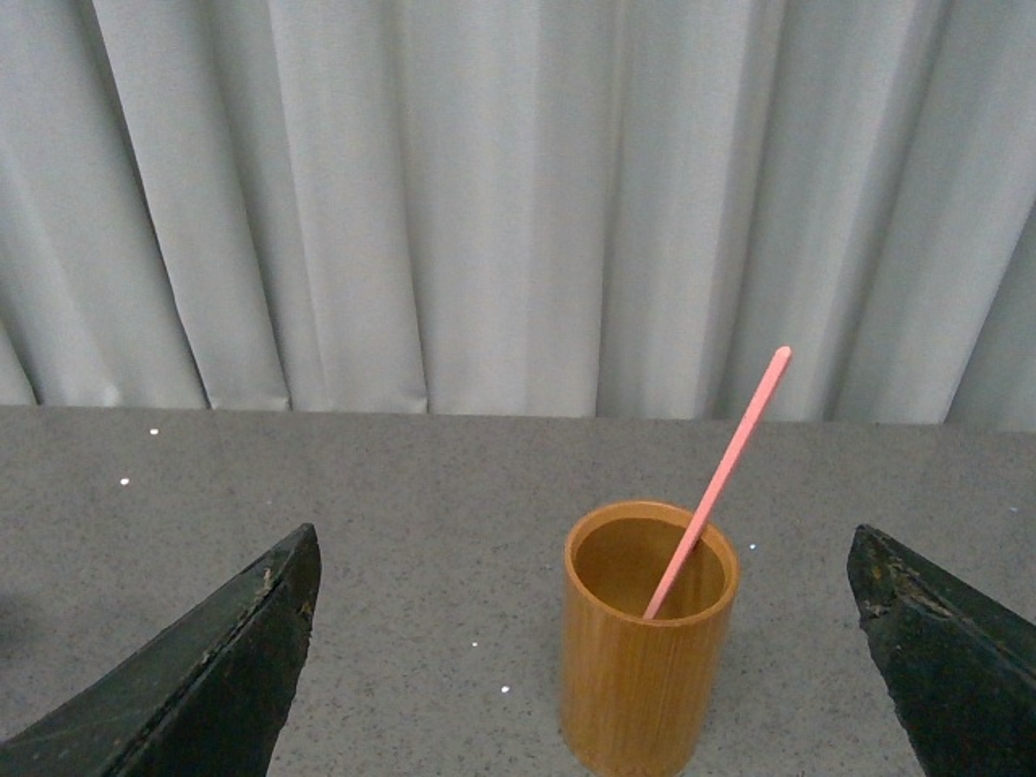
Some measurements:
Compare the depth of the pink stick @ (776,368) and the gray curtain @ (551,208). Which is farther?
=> The gray curtain.
